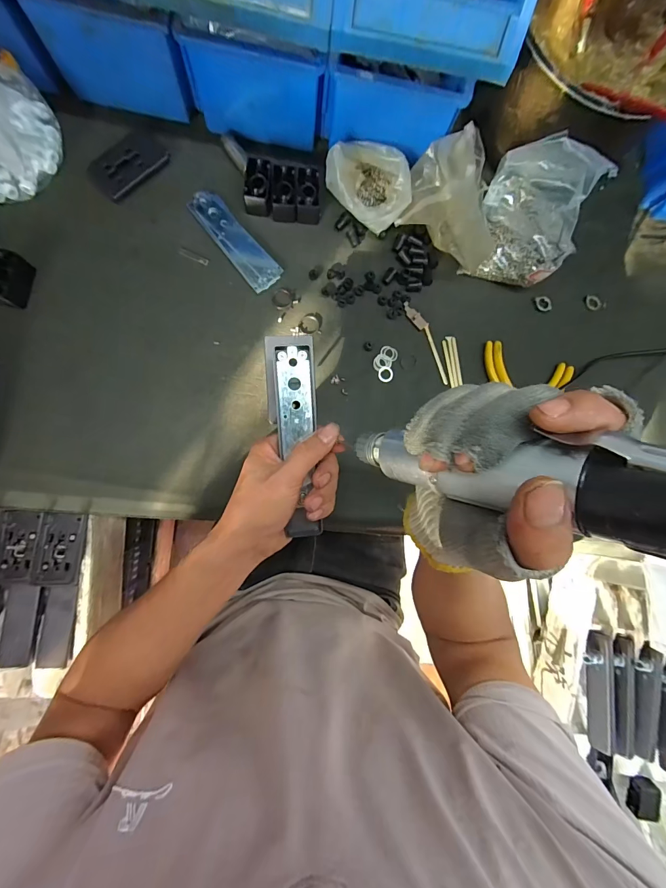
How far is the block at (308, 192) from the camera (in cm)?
45.4
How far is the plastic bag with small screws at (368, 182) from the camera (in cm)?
45.0
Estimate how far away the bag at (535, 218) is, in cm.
42.4
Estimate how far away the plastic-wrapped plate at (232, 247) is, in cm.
45.1
